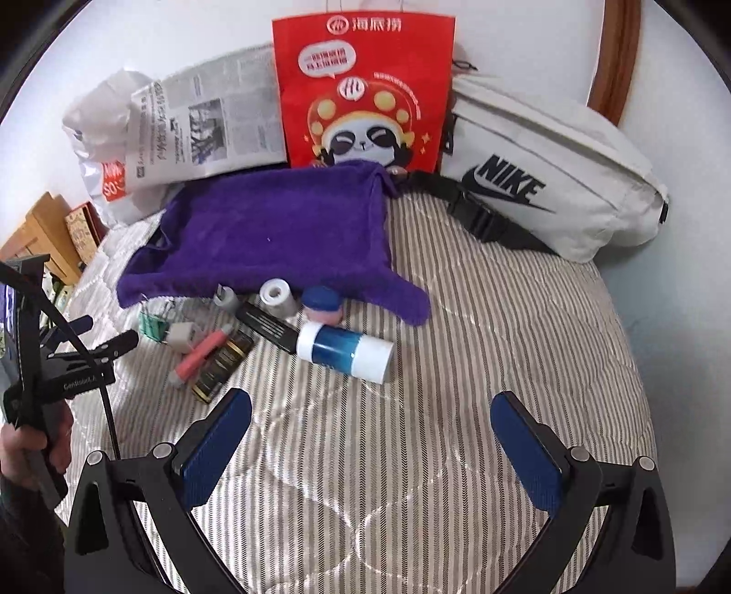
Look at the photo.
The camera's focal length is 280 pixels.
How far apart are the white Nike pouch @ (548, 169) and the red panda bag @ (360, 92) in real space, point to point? Approximately 259 millimeters
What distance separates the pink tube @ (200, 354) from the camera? Approximately 234 millimeters
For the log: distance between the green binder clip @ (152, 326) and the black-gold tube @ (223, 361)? Approximately 115 millimeters
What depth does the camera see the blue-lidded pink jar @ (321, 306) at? Approximately 244 millimeters
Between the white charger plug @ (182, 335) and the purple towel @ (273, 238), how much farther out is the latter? Approximately 101 millimeters
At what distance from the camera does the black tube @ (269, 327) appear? Approximately 252 millimeters
